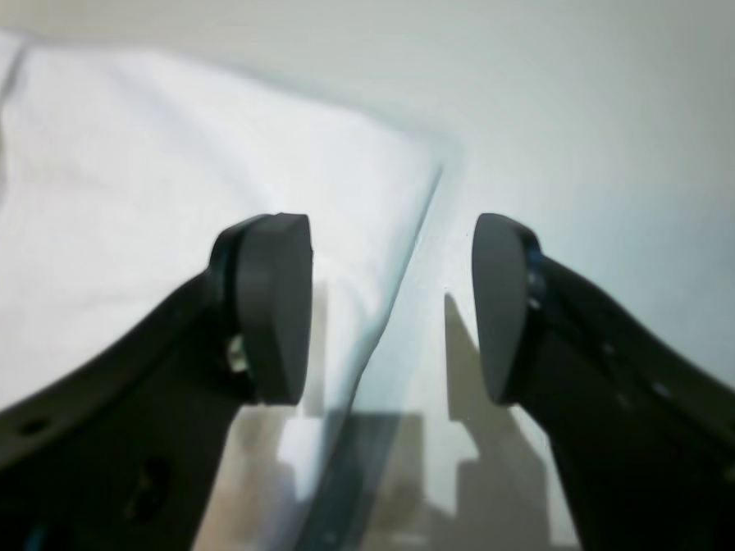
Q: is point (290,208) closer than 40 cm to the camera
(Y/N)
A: Y.
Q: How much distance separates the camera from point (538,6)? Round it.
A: Approximately 19 cm.
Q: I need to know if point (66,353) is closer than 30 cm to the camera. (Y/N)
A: Y.
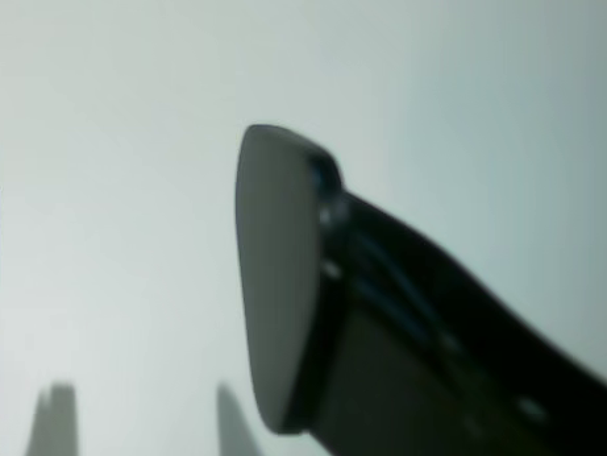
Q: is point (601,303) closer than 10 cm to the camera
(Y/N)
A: N.
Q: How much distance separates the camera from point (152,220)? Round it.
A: Approximately 24 cm.
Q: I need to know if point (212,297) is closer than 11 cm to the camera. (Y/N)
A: N.
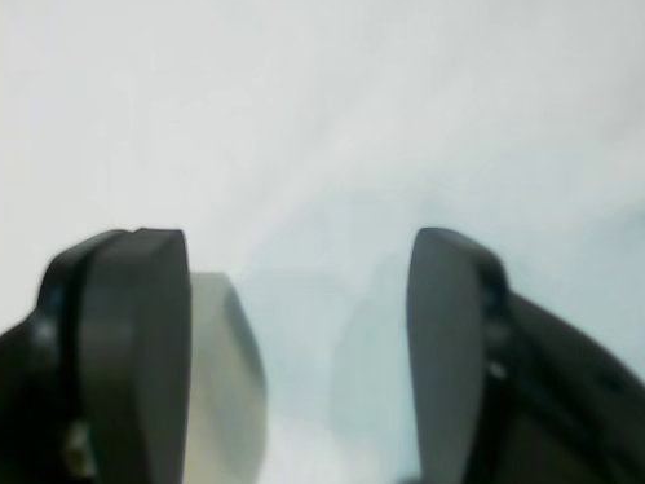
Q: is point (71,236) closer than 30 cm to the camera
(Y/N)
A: Y.
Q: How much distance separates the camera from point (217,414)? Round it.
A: Approximately 14 cm.
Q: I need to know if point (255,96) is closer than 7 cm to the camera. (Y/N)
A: N.
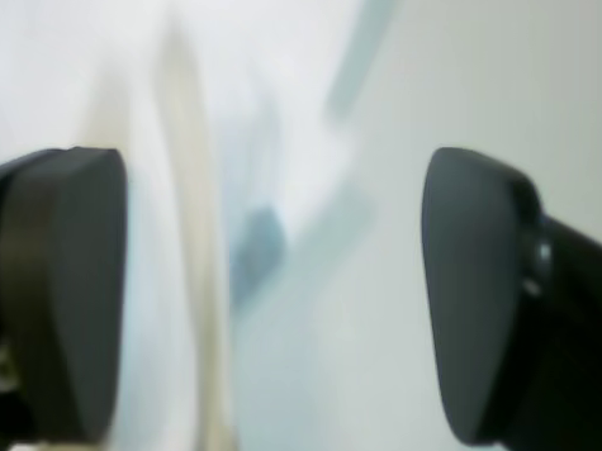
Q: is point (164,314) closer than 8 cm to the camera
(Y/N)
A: N.
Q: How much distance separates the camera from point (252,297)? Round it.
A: Approximately 18 cm.
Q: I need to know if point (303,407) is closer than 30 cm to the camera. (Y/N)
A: Y.
